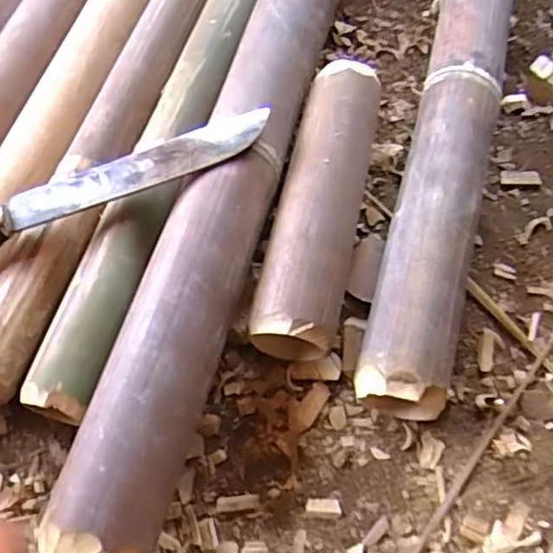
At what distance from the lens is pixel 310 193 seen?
463 millimetres

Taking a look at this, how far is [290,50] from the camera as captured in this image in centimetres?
51.6

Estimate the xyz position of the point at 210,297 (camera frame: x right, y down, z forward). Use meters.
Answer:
(-0.045, 0.014, 0.417)

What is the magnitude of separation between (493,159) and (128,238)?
13.13 inches

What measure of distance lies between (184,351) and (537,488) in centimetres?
26.6

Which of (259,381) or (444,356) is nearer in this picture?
(444,356)

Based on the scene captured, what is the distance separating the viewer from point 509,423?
44.7 centimetres

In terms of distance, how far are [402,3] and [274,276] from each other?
397 mm

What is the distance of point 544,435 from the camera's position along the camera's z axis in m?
0.44

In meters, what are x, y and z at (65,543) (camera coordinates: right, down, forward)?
(-0.120, 0.153, 0.345)

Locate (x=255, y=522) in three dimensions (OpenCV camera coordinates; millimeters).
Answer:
(-15, 175, 431)

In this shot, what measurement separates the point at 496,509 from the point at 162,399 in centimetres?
24.5

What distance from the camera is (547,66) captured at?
1.943ft

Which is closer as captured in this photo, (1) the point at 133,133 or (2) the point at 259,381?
(2) the point at 259,381

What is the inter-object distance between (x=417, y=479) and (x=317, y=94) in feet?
1.05

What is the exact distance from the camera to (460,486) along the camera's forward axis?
0.43m

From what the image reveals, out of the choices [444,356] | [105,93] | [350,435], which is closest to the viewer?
[444,356]

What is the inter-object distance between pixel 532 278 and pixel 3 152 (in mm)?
455

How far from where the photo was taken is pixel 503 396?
17.99 inches

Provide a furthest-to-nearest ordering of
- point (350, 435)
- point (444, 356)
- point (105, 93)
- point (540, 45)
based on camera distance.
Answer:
point (540, 45)
point (105, 93)
point (350, 435)
point (444, 356)

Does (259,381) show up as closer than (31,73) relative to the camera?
Yes

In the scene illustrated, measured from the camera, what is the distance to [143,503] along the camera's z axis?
0.36m

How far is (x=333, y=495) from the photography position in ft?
1.43
